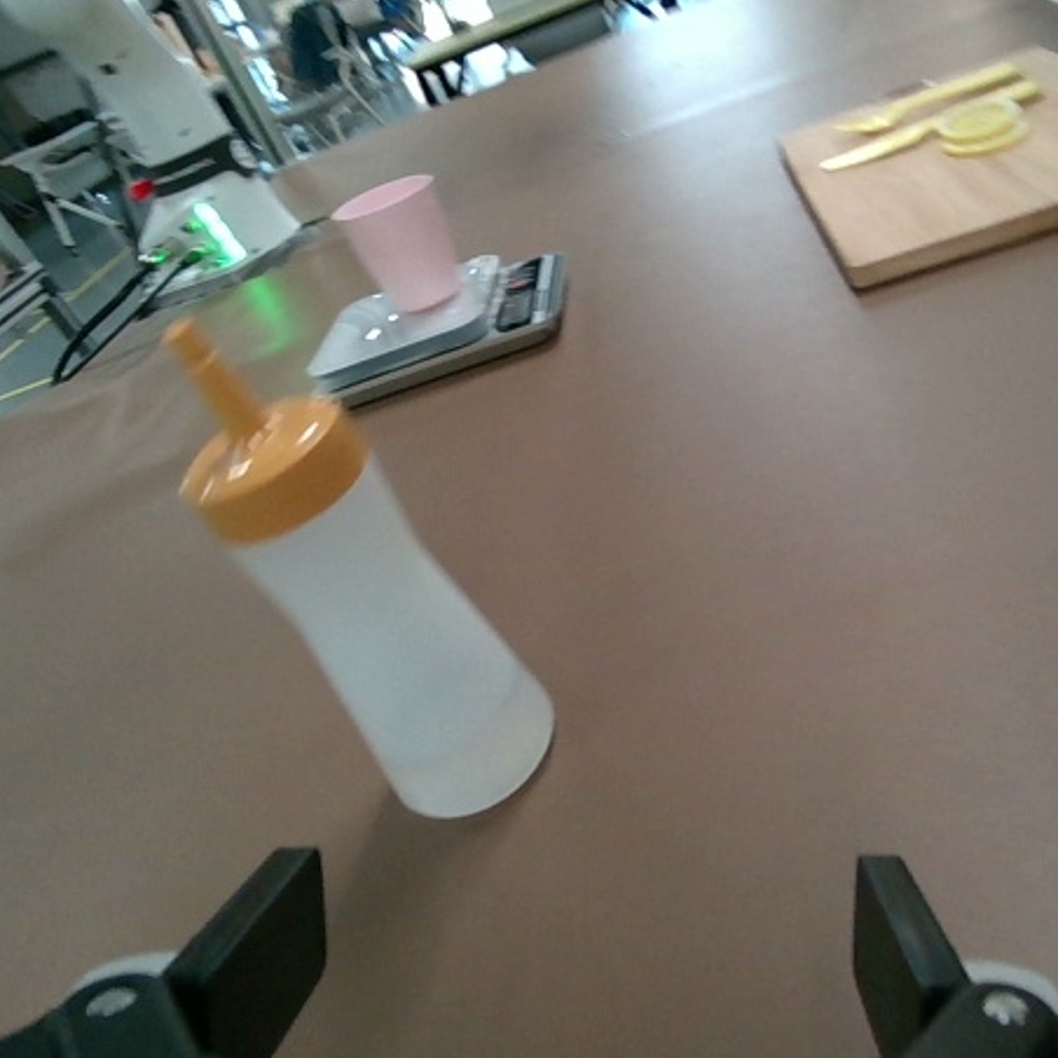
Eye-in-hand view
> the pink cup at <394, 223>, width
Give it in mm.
68 mm
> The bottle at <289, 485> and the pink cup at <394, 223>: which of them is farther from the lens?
The pink cup
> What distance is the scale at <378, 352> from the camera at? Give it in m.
0.673 m
